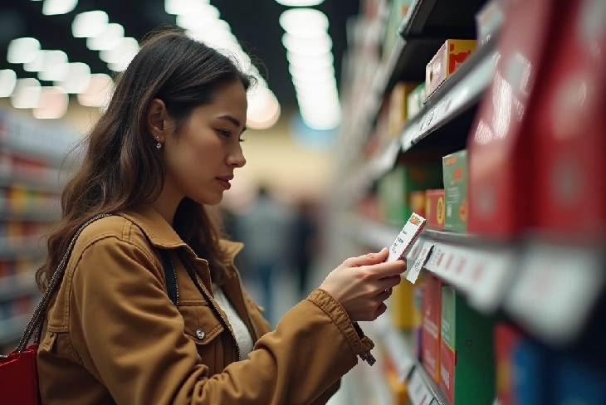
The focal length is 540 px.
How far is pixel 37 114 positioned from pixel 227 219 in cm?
971

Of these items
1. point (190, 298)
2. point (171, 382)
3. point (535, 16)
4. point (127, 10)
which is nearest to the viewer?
point (535, 16)

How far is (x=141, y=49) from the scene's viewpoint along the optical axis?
4.72ft

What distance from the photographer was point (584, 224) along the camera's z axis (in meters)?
0.52

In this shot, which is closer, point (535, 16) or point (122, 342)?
point (535, 16)

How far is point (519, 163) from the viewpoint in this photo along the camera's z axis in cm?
67

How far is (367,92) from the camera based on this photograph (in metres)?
3.52

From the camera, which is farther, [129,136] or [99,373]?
[129,136]

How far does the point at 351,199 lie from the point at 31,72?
5.34 m

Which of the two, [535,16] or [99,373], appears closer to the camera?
[535,16]

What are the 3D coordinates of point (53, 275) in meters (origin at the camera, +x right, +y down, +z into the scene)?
(-0.57, 0.17, 1.24)

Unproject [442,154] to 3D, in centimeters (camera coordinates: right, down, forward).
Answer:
(52, -18, 204)

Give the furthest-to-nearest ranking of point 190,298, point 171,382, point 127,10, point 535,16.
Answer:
point 127,10 → point 190,298 → point 171,382 → point 535,16

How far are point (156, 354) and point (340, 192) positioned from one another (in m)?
8.24

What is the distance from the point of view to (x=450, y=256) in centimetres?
100

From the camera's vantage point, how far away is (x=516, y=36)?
71 cm

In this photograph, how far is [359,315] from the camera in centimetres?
119

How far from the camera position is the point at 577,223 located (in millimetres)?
529

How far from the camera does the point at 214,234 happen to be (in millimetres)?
1769

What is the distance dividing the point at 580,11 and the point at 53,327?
111 cm

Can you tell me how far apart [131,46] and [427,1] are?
898 mm

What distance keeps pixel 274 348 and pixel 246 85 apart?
824 millimetres

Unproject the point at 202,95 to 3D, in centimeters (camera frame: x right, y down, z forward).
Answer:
(-25, -27, 137)
